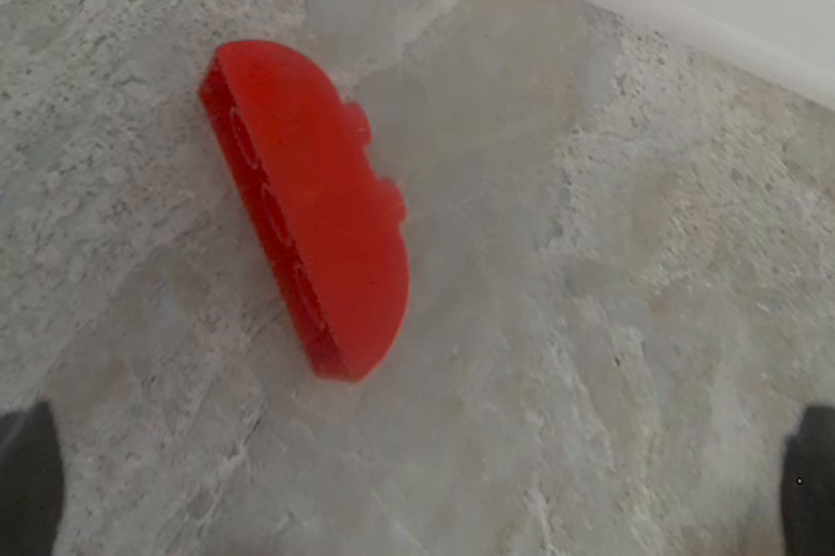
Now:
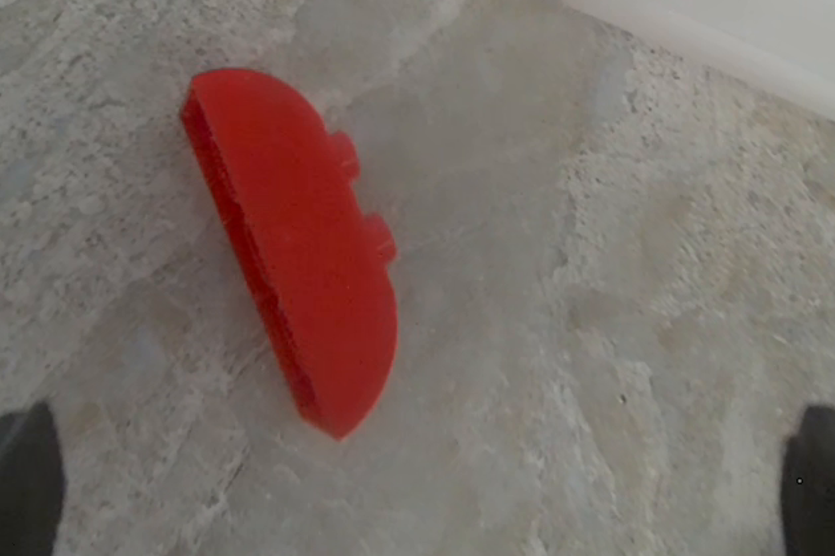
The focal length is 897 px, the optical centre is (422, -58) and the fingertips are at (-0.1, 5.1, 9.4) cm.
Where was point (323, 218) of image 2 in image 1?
[340, 179]
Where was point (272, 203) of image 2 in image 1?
[292, 165]
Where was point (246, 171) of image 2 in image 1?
[267, 136]
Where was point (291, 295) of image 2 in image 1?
[309, 252]
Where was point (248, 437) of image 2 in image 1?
[265, 393]
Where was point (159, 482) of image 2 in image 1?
[183, 434]
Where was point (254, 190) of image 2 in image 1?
[275, 153]
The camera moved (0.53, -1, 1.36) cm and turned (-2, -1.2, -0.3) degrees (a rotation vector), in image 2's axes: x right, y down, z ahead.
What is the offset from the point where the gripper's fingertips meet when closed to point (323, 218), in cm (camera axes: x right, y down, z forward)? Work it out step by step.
Same point in image 1: (340, 179)
Lens distortion: small
Without the rotation = (340, 179) rotated by (2, 1.2, 0.3) degrees = (358, 145)
Shift in y = 145 - 218 = -73 px
Pixels from centre = 145 - (-58) = 203 px
Depth = (focal length · move down - pixels from centre · move ahead) / shift = (897 · (-1) - 203 · 1.36) / (-73) = (-897 - 276.08) / (-73) = -1173.08 / (-73) = 16.1 cm
Right of the camera ≈ -1.8 cm
Down from the camera ≈ 4.6 cm
From the fingertips = (right, down, depth) - fingertips = (-1.8, 4.6, 16.1) - (-0.1, 5.1, 9.4) = (-1.7, -0.5, 6.7) cm
Between the fingers? no
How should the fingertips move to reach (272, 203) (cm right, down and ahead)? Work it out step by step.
Same point in image 1: (292, 165)
Lens distortion: small
Without the rotation = (292, 165) rotated by (2, 1.2, 0.3) degrees = (311, 131)
Shift in y = 131 - 203 = -72 px
Pixels from centre = 131 - (-58) = 189 px
Depth = (focal length · move down - pixels from centre · move ahead) / shift = (897 · (-1) - 189 · 1.36) / (-72) = (-897 - 257.04) / (-72) = -1154.04 / (-72) = 16.0 cm
Right of the camera ≈ -2.7 cm
Down from the camera ≈ 4.3 cm
From the fingertips = (right, down, depth) - fingertips = (-2.7, 4.3, 16.0) - (-0.1, 5.1, 9.4) = (-2.6, -0.8, 6.6) cm
Between the fingers? no
